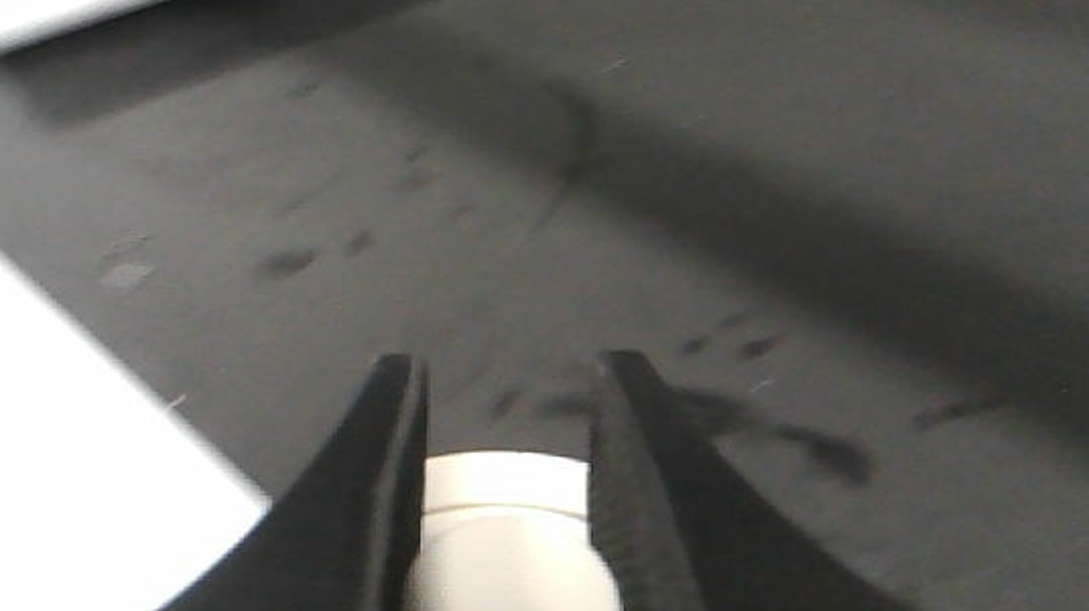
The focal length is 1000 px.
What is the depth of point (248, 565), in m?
0.07
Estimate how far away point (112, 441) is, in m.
0.38
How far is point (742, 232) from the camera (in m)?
0.51
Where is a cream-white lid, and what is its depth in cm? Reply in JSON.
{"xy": [510, 601], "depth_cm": 8.6}
